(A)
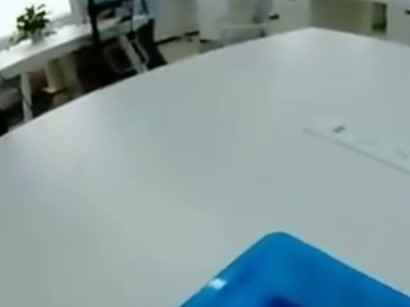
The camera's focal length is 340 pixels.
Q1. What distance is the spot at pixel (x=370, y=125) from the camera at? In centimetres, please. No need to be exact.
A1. 39

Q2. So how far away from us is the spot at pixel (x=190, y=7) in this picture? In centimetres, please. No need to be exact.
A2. 438

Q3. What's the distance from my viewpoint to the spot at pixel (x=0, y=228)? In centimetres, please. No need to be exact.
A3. 32

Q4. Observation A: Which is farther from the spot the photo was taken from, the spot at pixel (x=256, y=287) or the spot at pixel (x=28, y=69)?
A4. spot at pixel (x=28, y=69)

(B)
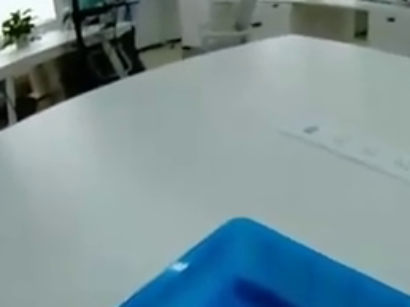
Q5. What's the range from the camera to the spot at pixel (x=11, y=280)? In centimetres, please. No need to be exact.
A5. 25

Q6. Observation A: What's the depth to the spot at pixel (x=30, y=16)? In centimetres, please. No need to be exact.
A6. 246

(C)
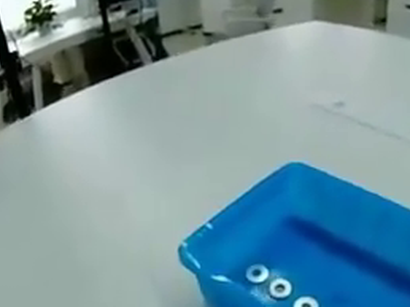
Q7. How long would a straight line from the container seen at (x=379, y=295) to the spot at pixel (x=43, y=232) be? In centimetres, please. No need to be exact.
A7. 31

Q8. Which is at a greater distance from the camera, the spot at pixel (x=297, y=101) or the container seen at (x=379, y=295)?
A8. spot at pixel (x=297, y=101)

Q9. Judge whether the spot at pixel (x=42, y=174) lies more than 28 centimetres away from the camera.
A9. Yes

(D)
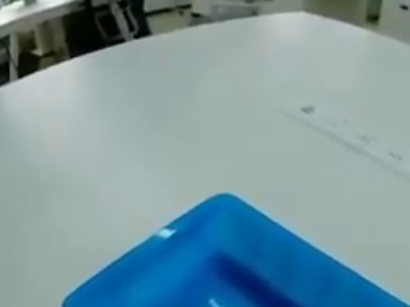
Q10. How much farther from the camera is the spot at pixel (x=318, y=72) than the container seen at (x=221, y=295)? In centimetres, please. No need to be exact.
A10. 32

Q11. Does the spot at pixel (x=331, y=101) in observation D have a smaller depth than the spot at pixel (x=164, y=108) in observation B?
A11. Yes

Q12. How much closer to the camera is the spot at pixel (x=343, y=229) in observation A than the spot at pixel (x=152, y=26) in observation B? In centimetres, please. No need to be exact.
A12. 412

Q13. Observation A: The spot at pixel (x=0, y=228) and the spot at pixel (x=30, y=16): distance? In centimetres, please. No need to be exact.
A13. 281

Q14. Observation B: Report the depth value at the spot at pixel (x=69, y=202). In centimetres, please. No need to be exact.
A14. 34

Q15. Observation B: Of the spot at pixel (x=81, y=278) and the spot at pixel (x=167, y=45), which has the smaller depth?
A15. spot at pixel (x=81, y=278)

